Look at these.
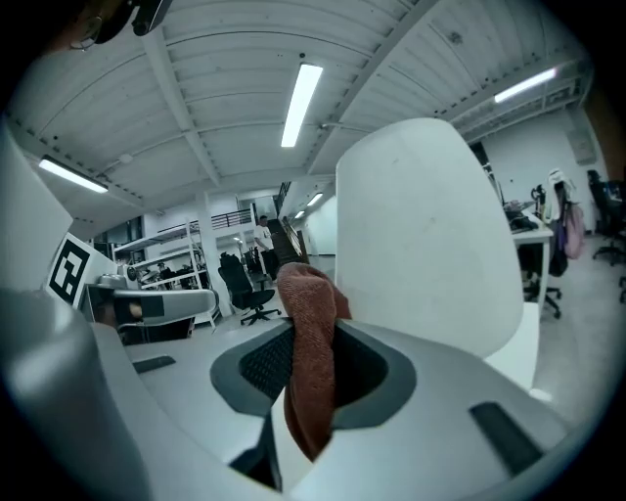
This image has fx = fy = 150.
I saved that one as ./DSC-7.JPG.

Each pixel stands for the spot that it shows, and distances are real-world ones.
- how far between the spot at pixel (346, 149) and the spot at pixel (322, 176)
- About 0.93 meters.
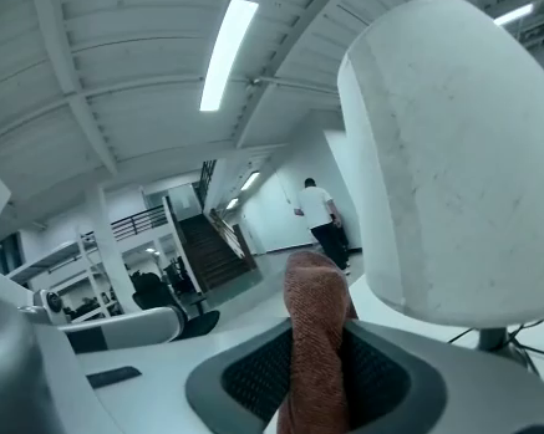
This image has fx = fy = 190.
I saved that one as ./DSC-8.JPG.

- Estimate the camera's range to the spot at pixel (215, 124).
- About 2.82 meters.
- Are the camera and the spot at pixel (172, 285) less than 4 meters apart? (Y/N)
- N.
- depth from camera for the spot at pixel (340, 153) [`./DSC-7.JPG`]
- About 2.91 meters.
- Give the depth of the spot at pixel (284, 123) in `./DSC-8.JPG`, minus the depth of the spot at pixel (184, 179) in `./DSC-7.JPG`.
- 1.15 meters.
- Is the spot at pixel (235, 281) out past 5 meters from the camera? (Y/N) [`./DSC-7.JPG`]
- N.
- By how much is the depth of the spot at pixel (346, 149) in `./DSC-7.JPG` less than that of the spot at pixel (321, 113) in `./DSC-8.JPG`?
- 0.42 meters.
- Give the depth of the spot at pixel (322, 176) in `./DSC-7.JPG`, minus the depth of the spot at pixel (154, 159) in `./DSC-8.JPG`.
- 0.69 meters.
